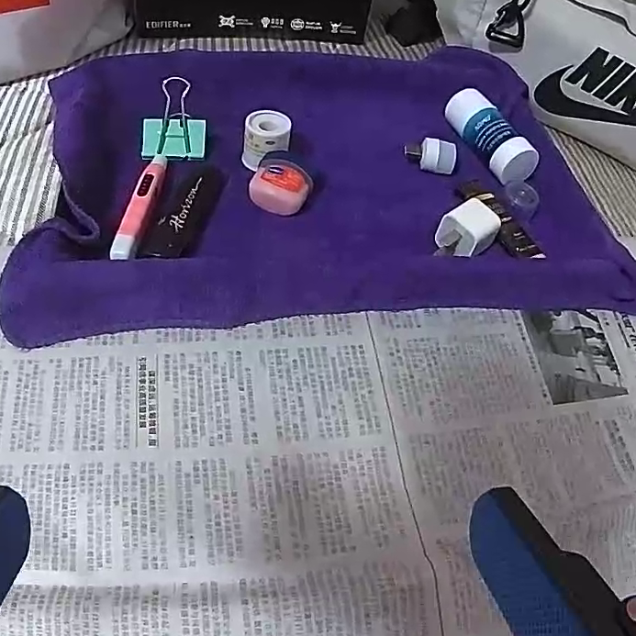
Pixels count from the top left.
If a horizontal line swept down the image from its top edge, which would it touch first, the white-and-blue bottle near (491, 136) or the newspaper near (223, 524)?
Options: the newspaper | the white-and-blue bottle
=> the white-and-blue bottle
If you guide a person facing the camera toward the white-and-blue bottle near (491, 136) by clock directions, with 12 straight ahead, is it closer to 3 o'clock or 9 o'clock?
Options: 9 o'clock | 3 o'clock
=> 9 o'clock
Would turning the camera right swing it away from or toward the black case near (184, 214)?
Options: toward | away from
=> away from
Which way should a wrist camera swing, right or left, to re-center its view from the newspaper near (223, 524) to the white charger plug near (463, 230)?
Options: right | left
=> right
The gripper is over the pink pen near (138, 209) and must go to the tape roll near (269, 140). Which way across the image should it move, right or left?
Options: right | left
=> right
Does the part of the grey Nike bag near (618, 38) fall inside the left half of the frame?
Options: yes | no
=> no
